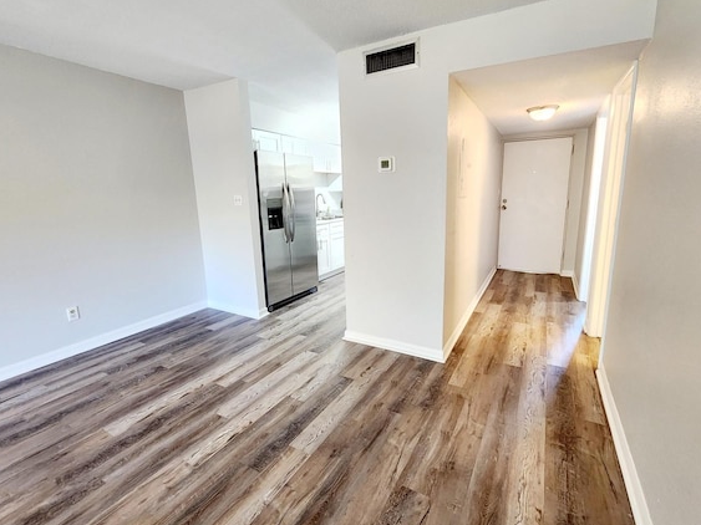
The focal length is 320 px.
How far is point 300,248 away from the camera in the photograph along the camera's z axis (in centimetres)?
419

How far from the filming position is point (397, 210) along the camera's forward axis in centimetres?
251

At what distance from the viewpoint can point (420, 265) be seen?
2508 millimetres

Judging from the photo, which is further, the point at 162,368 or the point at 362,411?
the point at 162,368

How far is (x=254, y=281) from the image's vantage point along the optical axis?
11.8ft

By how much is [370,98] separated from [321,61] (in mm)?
652

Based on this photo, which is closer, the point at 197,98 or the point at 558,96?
the point at 558,96

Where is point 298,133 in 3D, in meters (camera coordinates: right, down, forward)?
(-0.72, -1.82, 4.53)

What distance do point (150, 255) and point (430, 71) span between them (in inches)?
125

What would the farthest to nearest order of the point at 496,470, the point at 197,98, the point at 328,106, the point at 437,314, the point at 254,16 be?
the point at 328,106 > the point at 197,98 > the point at 437,314 > the point at 254,16 > the point at 496,470

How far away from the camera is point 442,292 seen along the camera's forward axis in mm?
2461

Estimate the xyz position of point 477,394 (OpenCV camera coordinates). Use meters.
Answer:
(0.86, 0.89, 2.14)

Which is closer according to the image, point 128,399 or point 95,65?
point 128,399

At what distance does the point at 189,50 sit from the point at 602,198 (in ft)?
11.8

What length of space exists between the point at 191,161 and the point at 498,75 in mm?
3222

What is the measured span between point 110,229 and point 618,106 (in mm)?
4509

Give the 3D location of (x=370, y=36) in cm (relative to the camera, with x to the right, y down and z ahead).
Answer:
(15, -159, 222)

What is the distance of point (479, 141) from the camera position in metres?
3.21

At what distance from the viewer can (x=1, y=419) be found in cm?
221

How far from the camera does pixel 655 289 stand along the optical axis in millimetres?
1353

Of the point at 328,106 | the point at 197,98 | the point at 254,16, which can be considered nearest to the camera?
the point at 254,16

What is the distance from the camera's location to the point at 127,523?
146cm

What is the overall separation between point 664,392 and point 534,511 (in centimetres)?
72
